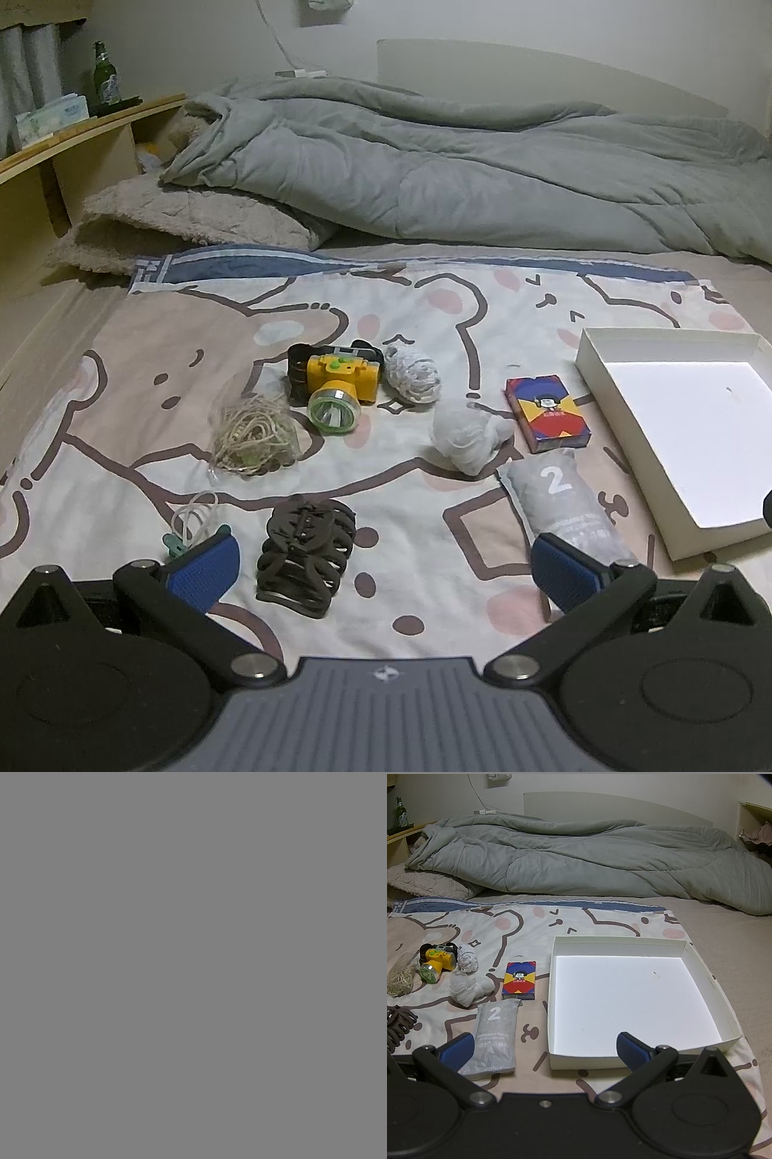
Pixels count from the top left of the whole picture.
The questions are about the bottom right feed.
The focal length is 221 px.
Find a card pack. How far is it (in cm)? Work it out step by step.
Location: (519, 981)
Edges: (504, 979), (535, 980)
Size in the image = √((535 - 504)² + (980 - 979)²) = 31 px
True size ≈ 6.0 cm
Depth = focal length · true size / size in the image = 221 · 6.0 / 31 = 42.8 cm
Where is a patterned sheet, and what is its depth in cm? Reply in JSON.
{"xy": [530, 921], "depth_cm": 56.8}
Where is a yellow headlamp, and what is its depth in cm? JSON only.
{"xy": [436, 963], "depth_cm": 44.6}
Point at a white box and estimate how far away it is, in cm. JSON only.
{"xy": [700, 965], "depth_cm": 38.8}
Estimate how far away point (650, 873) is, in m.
0.695
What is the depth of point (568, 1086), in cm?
28.3
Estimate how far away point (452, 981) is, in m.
0.372
